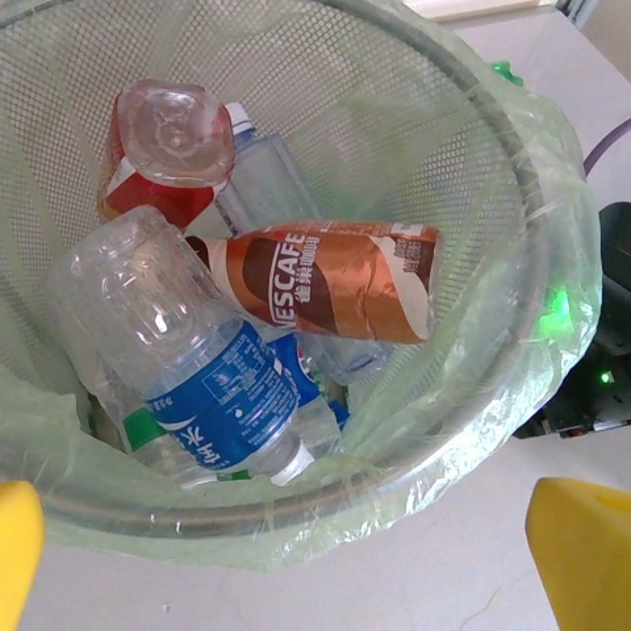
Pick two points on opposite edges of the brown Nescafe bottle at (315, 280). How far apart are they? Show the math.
Real span ≈ 5.4 cm
Edge pixels: (310, 333), (322, 222)
Span in the image = √((322 - 310)² + (333 - 222)²) = 112 px
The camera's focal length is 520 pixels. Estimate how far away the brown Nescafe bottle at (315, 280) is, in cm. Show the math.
Distance from the camera = focal length · real span / span in the image = 520 · 5.4 / 112 = 25.1 cm
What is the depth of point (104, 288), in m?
0.220
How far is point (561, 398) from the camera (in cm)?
35.4
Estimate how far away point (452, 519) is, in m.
0.413
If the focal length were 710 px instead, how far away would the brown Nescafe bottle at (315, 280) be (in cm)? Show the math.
Distance from the camera = focal length · real span / span in the image = 710 · 5.4 / 112 = 34.2 cm
